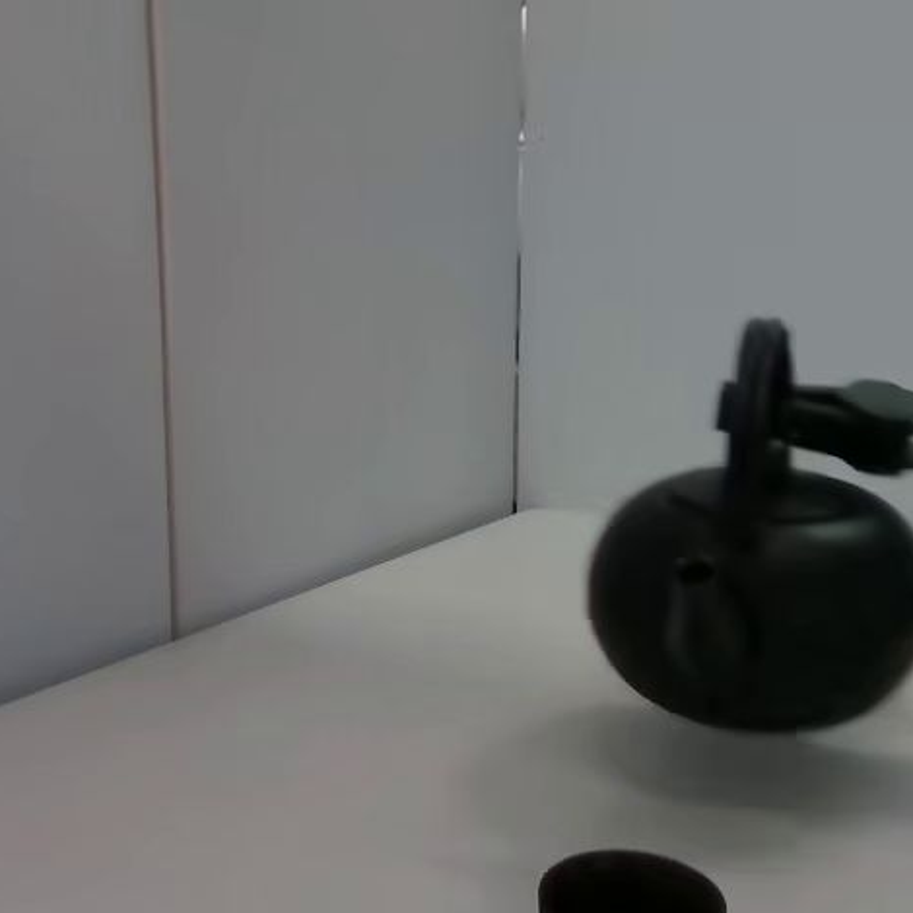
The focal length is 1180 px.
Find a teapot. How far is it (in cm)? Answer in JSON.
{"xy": [762, 599], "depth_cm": 40.0}
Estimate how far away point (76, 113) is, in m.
0.560
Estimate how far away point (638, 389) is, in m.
0.923
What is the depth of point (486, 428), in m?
0.932
